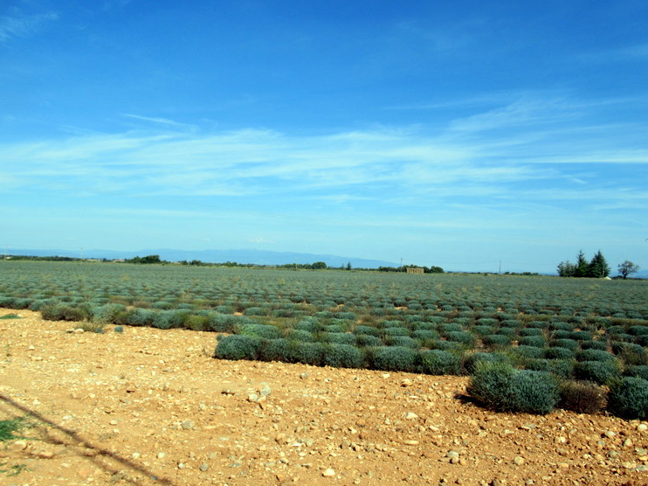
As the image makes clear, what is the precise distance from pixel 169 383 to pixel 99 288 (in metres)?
31.2

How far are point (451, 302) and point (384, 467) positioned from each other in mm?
29113

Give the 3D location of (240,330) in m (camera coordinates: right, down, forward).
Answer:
(-2.27, 2.40, 14.52)

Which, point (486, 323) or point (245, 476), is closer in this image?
point (245, 476)

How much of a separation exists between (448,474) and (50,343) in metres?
12.0

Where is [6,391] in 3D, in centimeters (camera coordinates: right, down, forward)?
(-544, 254, 917)

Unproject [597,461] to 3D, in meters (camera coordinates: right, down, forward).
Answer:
(3.34, 2.67, 6.41)

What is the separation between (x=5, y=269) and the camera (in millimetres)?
72812

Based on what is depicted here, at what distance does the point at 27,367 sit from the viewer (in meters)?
11.1

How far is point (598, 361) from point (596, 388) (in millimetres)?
4735

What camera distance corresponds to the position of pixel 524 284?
76277 millimetres

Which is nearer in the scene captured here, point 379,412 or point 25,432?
point 25,432

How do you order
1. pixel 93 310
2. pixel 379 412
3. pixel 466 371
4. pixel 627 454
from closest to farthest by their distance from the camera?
1. pixel 627 454
2. pixel 379 412
3. pixel 466 371
4. pixel 93 310

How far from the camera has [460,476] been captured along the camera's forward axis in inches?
237

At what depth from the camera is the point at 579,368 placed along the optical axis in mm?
11442

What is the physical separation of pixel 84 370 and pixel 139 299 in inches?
705

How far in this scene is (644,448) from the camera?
6.79 m

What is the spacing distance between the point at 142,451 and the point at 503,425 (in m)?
5.02

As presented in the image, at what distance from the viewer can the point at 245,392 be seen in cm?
953

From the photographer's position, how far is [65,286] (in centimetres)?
3822

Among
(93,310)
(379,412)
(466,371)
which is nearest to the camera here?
(379,412)

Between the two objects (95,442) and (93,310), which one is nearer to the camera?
(95,442)

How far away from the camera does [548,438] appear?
719 cm
